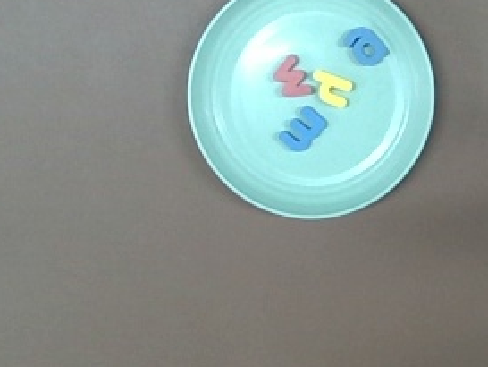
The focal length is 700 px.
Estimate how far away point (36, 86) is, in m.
0.588
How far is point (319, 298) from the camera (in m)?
0.610
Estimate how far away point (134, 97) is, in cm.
58.8
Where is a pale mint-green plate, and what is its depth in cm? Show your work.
Position in the image: (338, 158)
Edge pixels: (188, 94), (433, 94)
Apparent size = 433 - 188 = 245 px
True size ≈ 19.9 cm
Distance = focal length * true size / apparent size = 700 * 19.9 / 245 = 56.9 cm
